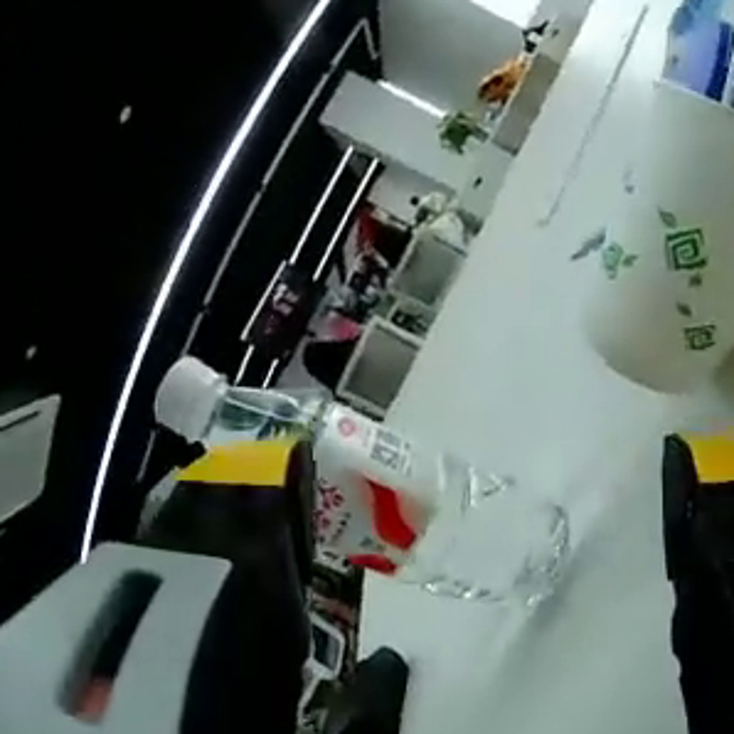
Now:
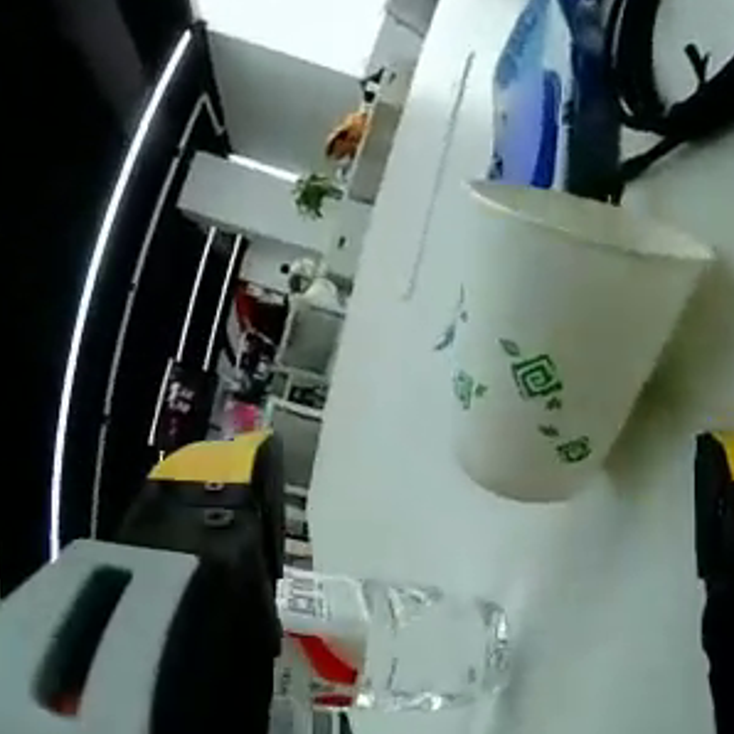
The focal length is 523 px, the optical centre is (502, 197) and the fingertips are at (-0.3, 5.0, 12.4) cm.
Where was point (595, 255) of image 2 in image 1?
out of view
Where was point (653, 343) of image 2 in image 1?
out of view
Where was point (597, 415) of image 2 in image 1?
[729, 304]
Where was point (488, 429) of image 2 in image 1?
[629, 299]
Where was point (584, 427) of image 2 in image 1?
[715, 314]
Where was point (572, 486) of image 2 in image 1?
[685, 384]
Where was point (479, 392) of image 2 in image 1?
[627, 262]
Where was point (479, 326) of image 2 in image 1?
[641, 197]
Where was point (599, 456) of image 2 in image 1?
[718, 355]
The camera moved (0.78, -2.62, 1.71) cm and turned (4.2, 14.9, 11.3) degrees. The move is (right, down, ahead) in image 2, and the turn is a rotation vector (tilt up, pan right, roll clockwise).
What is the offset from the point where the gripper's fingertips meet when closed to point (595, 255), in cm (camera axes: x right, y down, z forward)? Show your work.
Match in image 1: out of view, so can't triangulate
Depth by eye ≈ 12.1 cm
Right of the camera = (x − centre x) × depth / focal length = (595 − 502) × 12.1 / 523 = 2.2 cm
Down from the camera = (y − centre y) × depth / focal length = (255 − 197) × 12.1 / 523 = 1.3 cm
From the fingertips = (right, down, depth) − fingertips = (2.2, 1.3, 12.1) − (-0.3, 5.0, 12.4) = (2.5, -3.7, -0.3) cm
Between the fingers? no
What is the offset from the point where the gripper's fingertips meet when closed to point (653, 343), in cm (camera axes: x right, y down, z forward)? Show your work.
Match in image 1: out of view, so can't triangulate
Depth by eye ≈ 13.2 cm
Right of the camera ≈ 4.1 cm
Down from the camera ≈ 3.9 cm
From the fingertips = (right, down, depth) − fingertips = (4.1, 3.9, 13.2) − (-0.3, 5.0, 12.4) = (4.4, -1.1, 0.8) cm
Between the fingers? maybe
